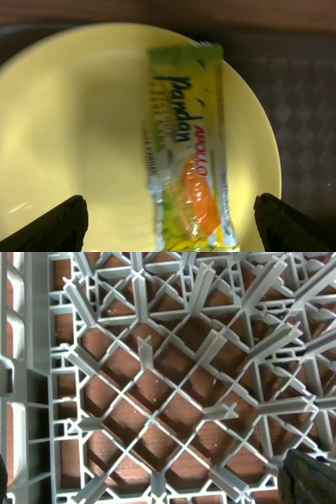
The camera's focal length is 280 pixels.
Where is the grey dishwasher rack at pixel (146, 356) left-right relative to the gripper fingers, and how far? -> 0.2 inches right, approximately.
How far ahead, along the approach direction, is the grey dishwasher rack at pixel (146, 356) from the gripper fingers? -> 5.3 inches forward.
